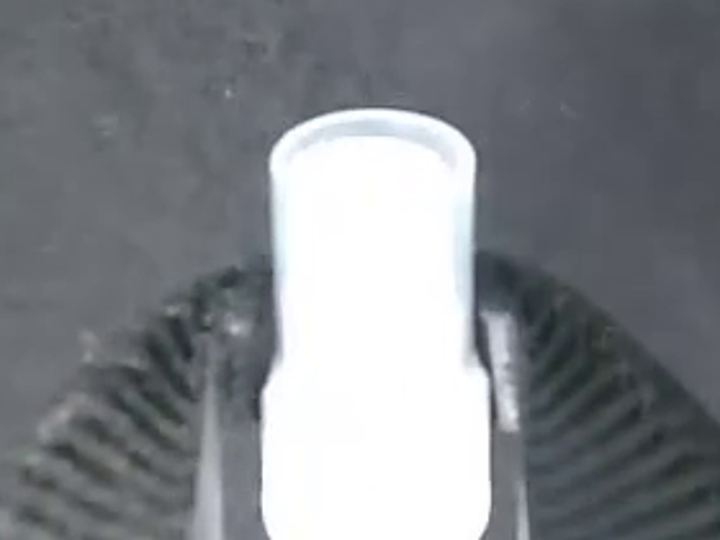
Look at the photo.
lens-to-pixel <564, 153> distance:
6 inches
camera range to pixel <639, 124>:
6 inches
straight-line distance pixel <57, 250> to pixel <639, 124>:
3 inches
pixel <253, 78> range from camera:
6 inches
